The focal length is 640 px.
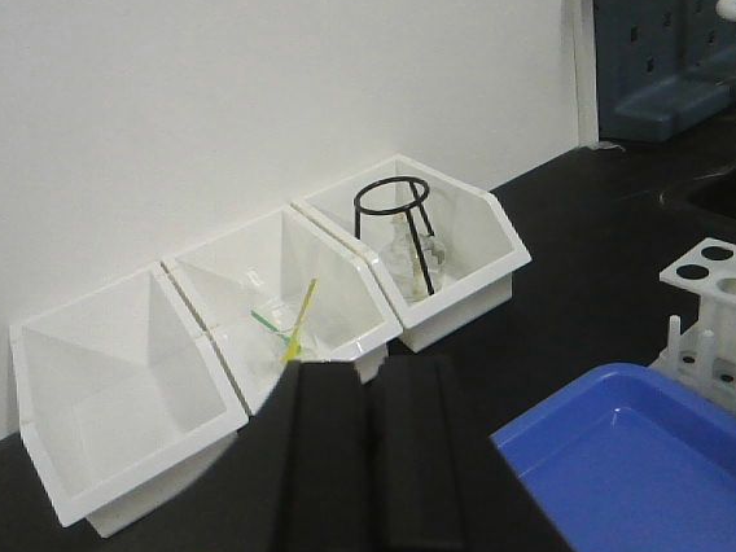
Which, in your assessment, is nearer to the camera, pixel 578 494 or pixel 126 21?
pixel 578 494

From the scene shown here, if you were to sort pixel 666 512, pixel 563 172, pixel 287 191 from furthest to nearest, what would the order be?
pixel 563 172 > pixel 287 191 > pixel 666 512

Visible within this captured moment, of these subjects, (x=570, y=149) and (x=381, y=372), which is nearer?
(x=381, y=372)

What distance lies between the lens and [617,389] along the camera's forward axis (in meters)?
0.524

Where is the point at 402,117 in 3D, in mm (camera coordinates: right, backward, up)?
(42, -783, 197)

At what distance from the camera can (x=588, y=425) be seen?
1.703ft

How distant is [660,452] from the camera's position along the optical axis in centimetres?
49.0

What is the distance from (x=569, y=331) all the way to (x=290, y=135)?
366mm

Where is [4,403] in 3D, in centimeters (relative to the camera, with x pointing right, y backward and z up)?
(-37.4, -66.7, -13.1)

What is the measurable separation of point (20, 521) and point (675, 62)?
101.4cm

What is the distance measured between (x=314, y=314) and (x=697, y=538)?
0.413 m

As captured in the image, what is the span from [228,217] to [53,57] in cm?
23.3

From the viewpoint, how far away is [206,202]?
2.289 ft

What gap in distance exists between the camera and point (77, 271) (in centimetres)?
65.6

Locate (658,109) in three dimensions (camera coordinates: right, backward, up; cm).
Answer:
(40.4, -88.3, 23.2)

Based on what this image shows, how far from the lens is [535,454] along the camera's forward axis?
0.501 metres

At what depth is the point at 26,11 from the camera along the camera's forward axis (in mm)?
548

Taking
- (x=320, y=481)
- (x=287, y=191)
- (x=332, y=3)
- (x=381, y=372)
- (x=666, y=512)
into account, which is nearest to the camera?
(x=320, y=481)

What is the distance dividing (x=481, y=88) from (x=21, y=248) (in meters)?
0.570

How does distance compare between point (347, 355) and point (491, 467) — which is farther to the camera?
point (347, 355)

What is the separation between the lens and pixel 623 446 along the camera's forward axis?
501 mm

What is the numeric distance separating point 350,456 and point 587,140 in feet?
3.092

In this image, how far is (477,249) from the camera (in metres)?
0.698
